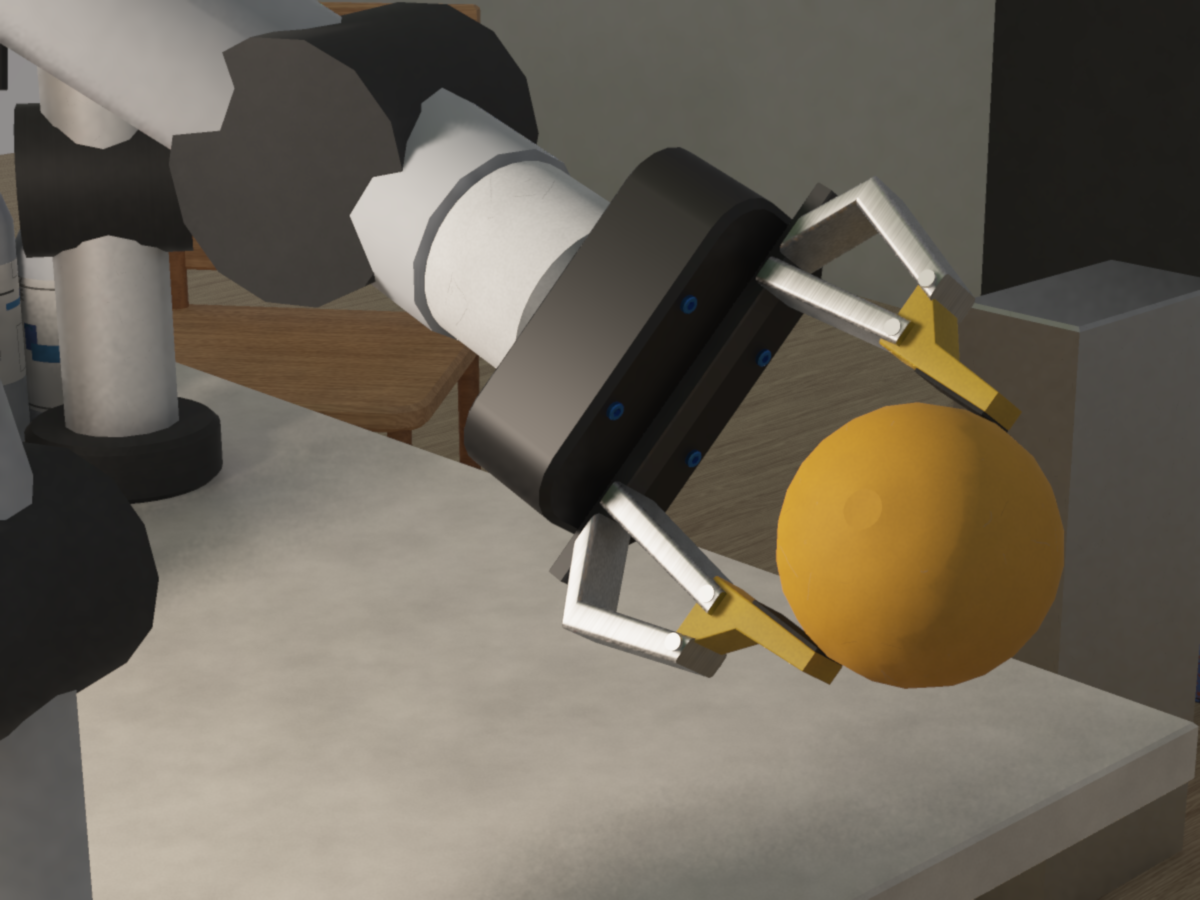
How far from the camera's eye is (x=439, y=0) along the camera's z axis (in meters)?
5.975

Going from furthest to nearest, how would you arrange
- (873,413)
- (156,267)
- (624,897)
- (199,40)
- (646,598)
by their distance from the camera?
(156,267), (646,598), (624,897), (199,40), (873,413)

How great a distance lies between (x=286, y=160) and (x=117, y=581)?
5.67 inches

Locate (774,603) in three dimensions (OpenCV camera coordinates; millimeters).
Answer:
(90, 79, 1195)

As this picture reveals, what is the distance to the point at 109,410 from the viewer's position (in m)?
1.347

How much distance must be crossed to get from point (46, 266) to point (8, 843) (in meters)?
0.776

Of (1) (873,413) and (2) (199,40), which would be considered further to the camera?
(2) (199,40)

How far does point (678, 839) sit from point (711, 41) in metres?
4.310

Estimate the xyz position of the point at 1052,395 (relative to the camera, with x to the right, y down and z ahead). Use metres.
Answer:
(0.432, -0.052, 2.216)

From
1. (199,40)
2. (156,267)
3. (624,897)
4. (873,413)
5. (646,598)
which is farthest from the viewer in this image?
(156,267)

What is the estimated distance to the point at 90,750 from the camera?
3.384ft

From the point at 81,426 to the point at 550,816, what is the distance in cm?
50.6

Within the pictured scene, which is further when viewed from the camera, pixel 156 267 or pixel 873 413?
pixel 156 267

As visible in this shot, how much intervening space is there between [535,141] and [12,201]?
209.05 inches

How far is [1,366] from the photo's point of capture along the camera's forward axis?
1.431 meters

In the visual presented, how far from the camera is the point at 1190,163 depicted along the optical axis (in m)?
2.808

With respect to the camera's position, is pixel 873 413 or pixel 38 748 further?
pixel 38 748

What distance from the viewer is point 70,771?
2.379 ft

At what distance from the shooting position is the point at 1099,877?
243.1cm

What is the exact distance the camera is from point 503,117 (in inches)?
28.35

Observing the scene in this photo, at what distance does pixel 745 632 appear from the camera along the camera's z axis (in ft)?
1.918

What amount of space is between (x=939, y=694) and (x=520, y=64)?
4783 mm

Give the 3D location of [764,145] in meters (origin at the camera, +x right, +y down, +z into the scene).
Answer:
(0.358, -0.662, 5.043)
